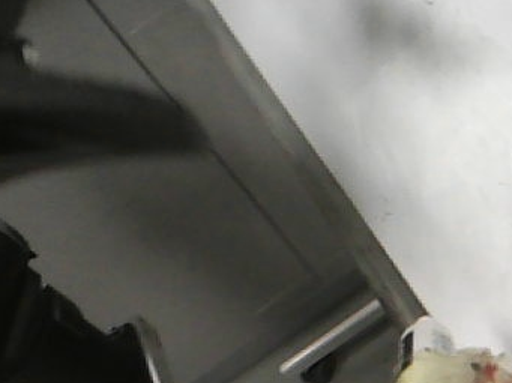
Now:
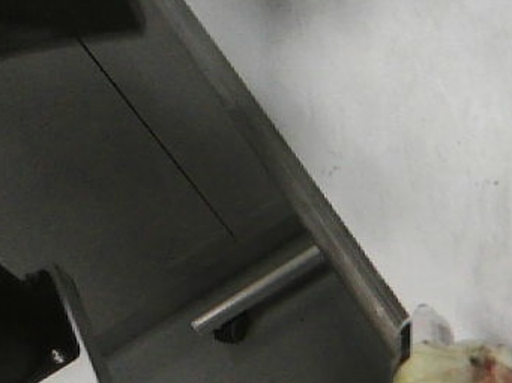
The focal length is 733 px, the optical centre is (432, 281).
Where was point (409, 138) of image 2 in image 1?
[454, 183]
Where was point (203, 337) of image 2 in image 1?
[291, 381]
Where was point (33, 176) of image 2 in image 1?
[132, 234]
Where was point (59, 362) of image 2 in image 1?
out of view
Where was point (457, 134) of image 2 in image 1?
[499, 176]
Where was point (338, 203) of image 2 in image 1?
[392, 249]
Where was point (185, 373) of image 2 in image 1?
out of view
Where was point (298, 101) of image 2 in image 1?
[353, 152]
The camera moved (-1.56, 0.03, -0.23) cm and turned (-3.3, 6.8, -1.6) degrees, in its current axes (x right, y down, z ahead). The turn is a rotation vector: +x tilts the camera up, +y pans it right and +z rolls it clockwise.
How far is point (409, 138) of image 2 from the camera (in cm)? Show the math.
Same point in image 1: (454, 183)
Lens distortion: small
Without the rotation = (454, 183) rotated by (3.3, -6.8, 1.6) degrees = (370, 139)
Parallax in x = 370 − 409 = -39 px
Pixels from centre = 370 − 432 = -62 px
Depth = (focal length × move right − pixels from centre × move ahead) ÷ parallax = (733 × (-1.56) − (-62) × (-0.23)) ÷ (-39) = (-1143.48 − 14.26) ÷ (-39) = -1157.74 ÷ (-39) = 29.7 cm
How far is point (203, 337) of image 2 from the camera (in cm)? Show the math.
Same point in image 1: (291, 381)
Lens distortion: small
Without the rotation = (291, 381) rotated by (3.3, -6.8, 1.6) degrees = (197, 335)
Parallax in x = 197 − 203 = -6 px, too small to triangulate
Depth ≈ 145.8 cm
